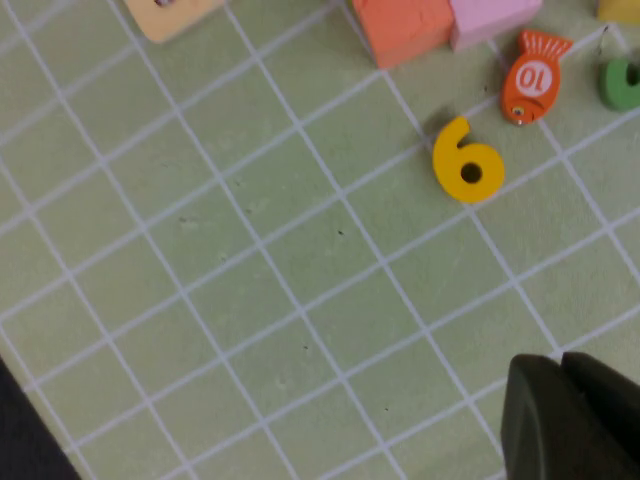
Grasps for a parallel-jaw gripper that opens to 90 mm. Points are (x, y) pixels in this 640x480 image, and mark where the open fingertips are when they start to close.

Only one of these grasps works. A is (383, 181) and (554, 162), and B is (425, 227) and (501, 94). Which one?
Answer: A

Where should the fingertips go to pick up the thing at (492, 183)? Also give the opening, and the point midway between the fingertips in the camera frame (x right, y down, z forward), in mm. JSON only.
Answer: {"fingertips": [[415, 104], [521, 220]], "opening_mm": 72, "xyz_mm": [67, -38, 280]}

